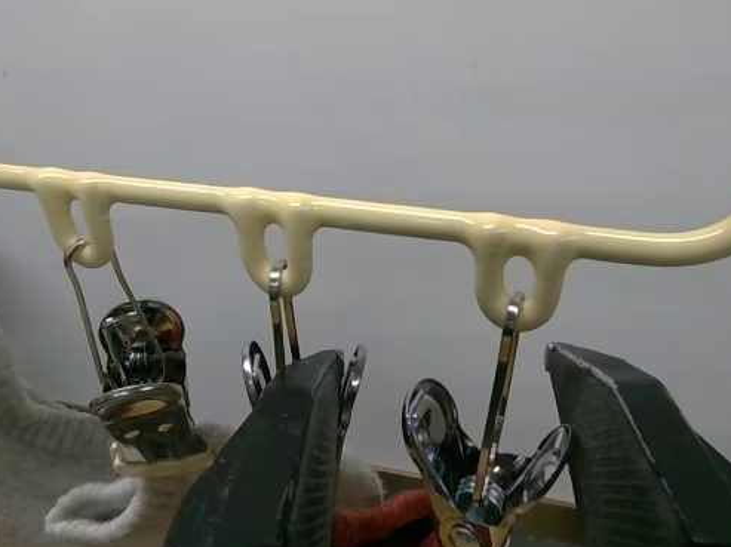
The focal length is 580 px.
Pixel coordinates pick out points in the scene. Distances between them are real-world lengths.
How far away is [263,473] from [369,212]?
0.232 ft

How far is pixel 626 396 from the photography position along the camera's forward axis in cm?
7.4

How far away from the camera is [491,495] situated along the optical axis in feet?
0.332

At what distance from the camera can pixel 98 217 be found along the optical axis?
150mm

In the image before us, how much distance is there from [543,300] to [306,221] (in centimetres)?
5.2

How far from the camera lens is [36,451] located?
0.552 feet

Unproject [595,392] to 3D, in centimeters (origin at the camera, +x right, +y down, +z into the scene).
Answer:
(3.3, 1.7, 8.1)

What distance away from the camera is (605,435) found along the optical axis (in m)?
0.077

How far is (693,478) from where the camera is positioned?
61mm

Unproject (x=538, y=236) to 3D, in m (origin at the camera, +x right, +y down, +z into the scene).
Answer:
(0.032, -0.007, 0.107)

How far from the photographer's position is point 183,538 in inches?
2.42

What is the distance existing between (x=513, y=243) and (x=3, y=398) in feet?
0.476

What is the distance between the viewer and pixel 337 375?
0.094 meters

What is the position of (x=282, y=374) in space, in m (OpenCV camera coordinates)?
(-0.013, 0.015, 0.088)

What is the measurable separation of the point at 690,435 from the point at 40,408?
17.0 centimetres

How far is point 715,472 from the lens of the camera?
0.204 feet
